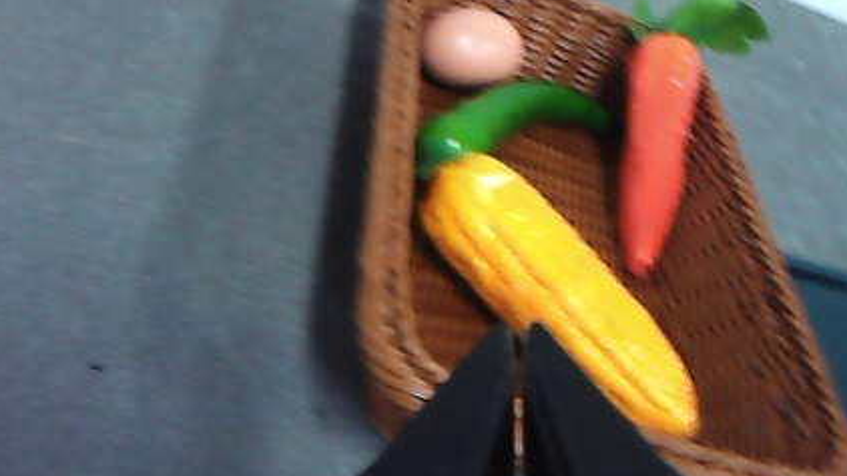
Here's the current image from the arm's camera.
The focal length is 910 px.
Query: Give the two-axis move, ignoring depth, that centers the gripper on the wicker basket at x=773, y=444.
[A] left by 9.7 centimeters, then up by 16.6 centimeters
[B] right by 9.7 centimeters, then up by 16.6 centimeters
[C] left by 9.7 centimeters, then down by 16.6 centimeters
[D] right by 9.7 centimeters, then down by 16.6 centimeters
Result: D
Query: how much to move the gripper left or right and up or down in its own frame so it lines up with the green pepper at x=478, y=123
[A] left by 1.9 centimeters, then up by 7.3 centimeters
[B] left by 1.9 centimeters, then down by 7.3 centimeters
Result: B
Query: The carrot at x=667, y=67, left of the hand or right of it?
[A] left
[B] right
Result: B
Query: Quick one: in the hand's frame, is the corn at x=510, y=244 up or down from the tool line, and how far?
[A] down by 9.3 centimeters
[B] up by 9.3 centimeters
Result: A
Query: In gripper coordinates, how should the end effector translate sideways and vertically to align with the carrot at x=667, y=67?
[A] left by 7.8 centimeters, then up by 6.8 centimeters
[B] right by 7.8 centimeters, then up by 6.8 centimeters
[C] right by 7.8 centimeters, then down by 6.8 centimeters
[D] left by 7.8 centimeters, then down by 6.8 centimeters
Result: C
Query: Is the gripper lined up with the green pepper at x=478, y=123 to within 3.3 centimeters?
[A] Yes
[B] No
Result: B
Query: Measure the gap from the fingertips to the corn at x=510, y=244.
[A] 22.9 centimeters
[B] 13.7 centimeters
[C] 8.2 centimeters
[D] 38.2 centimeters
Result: A
